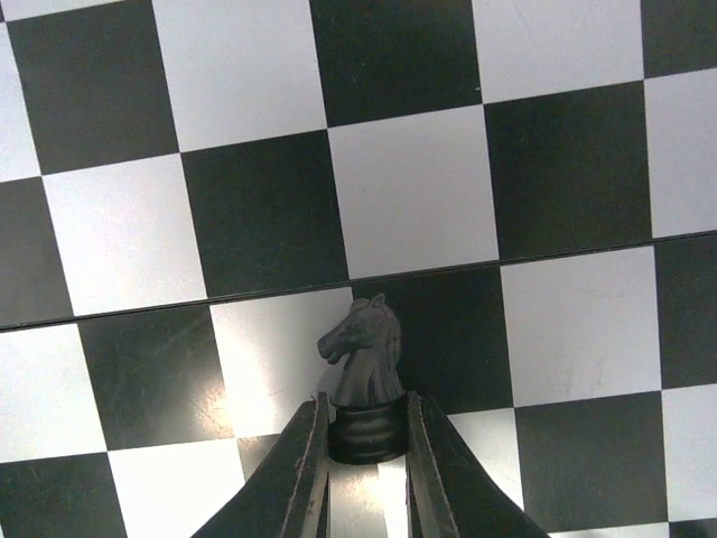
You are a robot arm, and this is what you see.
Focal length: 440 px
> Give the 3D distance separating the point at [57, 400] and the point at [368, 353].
7.4 cm.
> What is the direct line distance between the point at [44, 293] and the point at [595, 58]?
12.7 cm.
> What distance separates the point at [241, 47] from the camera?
8.8 cm.
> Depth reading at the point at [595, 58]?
8.5 cm.
